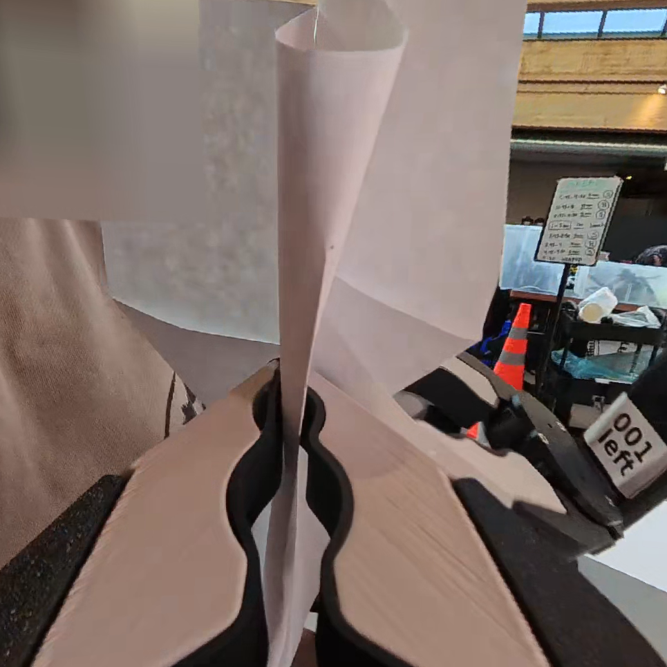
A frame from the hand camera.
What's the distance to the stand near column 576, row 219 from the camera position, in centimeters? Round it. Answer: ~234 centimeters
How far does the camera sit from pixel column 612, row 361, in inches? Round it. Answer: ~111 inches
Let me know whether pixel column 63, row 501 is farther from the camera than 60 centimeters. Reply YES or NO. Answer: NO
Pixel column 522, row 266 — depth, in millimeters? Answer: ~3092 millimeters
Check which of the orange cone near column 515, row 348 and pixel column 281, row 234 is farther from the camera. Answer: the orange cone near column 515, row 348
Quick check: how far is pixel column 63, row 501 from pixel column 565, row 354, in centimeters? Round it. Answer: ~279 centimeters
